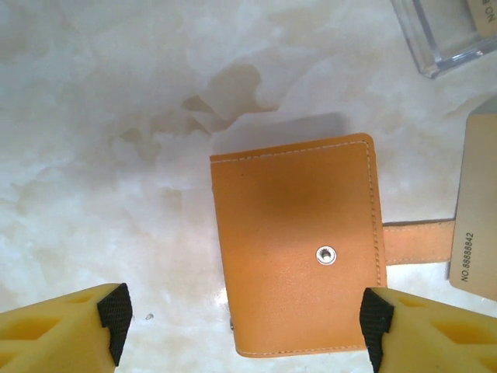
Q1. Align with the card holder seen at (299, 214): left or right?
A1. right

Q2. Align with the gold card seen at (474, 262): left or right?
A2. right

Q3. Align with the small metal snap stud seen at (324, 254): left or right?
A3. right

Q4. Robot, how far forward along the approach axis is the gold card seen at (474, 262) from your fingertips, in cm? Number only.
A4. 5.4

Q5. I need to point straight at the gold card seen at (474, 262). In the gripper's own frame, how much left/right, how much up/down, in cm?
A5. right: 11.7 / down: 3.0

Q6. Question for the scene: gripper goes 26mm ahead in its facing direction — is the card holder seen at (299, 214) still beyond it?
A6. Yep.

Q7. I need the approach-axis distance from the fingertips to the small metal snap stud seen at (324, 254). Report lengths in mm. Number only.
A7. 43

